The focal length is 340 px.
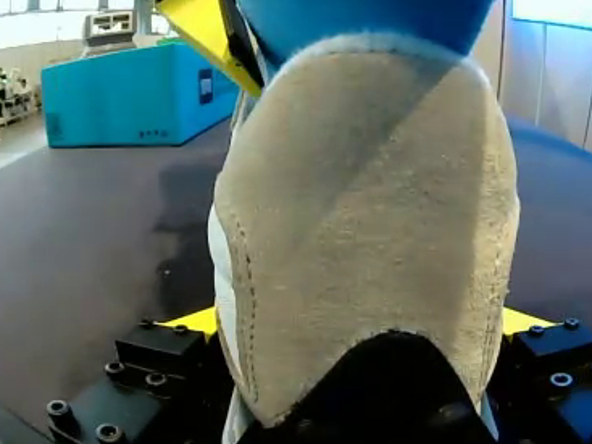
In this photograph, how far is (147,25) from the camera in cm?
478.6

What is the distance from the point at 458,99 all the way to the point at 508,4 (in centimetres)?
231.9

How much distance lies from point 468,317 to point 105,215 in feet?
0.952

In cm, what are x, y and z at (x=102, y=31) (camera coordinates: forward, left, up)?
(282.4, 220.7, 188.5)

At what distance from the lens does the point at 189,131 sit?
0.475m

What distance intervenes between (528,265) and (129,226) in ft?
0.938

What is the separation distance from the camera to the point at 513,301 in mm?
154

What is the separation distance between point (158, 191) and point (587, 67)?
2.649 meters

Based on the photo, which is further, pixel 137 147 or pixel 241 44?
pixel 137 147

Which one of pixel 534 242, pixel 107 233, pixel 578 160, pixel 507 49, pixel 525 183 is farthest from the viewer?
pixel 507 49

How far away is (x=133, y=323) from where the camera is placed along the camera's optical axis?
0.158 meters

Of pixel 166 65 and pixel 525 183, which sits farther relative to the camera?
pixel 166 65

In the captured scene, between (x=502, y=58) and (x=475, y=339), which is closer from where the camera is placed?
(x=475, y=339)

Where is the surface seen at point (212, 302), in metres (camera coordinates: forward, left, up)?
(0.175, 0.045, -0.043)

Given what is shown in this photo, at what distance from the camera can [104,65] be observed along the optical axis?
0.404m

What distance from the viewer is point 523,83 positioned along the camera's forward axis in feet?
5.610

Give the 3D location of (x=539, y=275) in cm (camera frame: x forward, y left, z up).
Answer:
(16.8, -14.5, -3.8)

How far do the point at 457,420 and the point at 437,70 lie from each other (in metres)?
0.058

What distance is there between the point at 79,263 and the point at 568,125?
2.685 meters

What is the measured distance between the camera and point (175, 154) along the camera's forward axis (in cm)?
41.8

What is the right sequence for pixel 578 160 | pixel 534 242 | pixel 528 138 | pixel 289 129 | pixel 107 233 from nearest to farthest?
pixel 289 129 < pixel 534 242 < pixel 107 233 < pixel 578 160 < pixel 528 138

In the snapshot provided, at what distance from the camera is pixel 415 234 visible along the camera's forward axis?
0.169 ft

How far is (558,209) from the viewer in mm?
240
